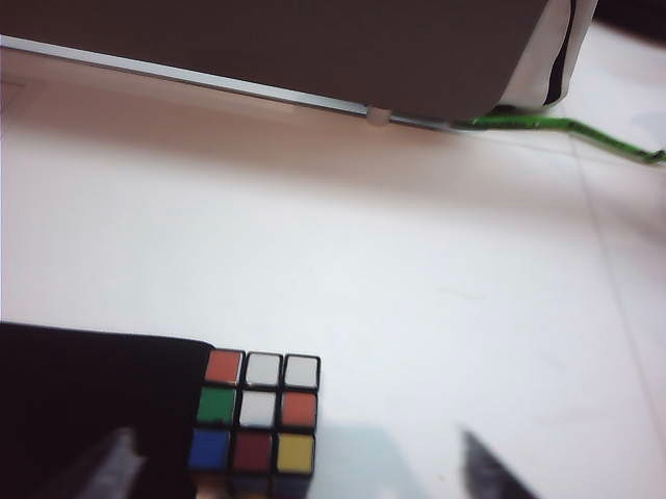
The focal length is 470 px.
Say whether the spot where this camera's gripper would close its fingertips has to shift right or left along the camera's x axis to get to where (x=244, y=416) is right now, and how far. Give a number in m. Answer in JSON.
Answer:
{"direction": "left", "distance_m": 0.036}

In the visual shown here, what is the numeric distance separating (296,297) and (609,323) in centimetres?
23.3

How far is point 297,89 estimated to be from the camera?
1.449ft

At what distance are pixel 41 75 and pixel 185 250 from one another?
25.4 centimetres

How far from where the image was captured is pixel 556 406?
307 millimetres

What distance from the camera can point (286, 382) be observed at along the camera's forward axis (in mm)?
236

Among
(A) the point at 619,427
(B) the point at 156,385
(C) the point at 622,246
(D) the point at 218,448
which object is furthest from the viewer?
(C) the point at 622,246

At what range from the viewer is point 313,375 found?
9.50 inches

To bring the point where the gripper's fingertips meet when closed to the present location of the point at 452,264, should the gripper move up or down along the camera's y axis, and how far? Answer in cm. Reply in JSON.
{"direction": "up", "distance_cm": 2.4}

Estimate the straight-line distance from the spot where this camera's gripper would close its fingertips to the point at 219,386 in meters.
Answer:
0.148

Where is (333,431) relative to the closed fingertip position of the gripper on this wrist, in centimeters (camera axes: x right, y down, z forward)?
(0.6, 7.2, 18.5)

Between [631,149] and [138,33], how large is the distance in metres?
0.483

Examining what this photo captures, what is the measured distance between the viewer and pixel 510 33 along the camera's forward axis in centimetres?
37.6

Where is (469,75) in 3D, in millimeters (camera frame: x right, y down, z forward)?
(113, -149, 409)

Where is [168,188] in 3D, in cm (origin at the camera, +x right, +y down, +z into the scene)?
(-13.7, -4.8, 38.0)

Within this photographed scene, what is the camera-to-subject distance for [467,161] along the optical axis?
1.468ft

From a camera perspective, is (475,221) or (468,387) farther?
(475,221)

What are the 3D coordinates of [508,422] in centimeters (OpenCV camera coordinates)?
(10.6, 10.9, 29.7)

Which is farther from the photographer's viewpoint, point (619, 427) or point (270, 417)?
point (619, 427)

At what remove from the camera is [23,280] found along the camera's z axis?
0.315 meters

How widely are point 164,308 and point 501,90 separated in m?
0.330

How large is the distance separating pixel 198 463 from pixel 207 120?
31.6cm

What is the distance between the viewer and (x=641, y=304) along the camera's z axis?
36.9cm

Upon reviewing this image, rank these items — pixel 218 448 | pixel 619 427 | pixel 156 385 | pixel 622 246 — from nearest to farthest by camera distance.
1. pixel 218 448
2. pixel 156 385
3. pixel 619 427
4. pixel 622 246

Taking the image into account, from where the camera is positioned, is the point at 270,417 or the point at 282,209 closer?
the point at 270,417

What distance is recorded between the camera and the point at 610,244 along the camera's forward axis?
40.4 centimetres

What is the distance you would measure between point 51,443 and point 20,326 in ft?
0.261
